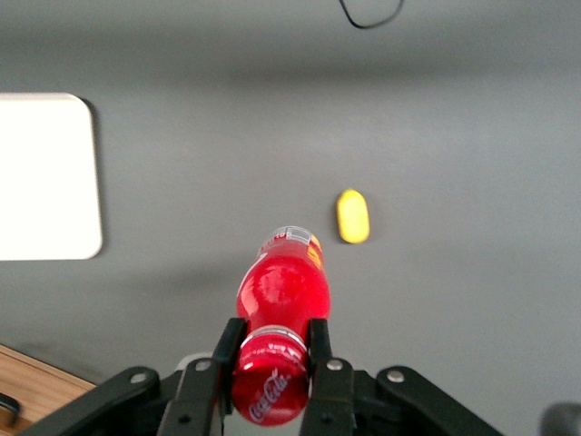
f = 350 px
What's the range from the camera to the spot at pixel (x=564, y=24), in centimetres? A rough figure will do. That's 56 centimeters.
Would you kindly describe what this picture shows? A black gripper holds a red Coca-Cola bottle by its cap end over a grey surface, with a small yellow object and a white rounded-corner panel nearby.
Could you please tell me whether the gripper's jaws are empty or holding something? Holding something
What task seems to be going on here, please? Gripping or moving a bottle
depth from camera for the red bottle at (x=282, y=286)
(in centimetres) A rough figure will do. Estimated at 16 centimeters.
